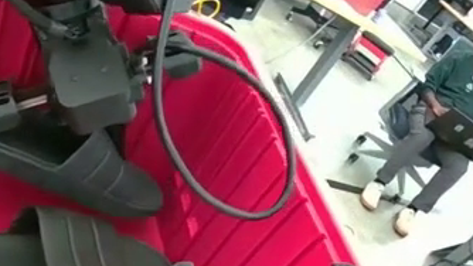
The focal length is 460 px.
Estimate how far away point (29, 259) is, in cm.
36.1
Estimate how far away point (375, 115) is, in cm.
373.8
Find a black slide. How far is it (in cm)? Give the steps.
Position in the image: (74, 164)
Edges: (16, 175), (42, 116)
Size in pixels = sqrt((42 - 16)**2 + (175 - 116)**2) = 64 px
Physical size ~ 5.3 cm
Distance = focal length * physical size / size in pixels = 460 * 5.3 / 64 = 38.1 cm
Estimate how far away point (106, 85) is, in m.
0.306
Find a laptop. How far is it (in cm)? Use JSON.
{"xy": [458, 130], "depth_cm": 248.8}
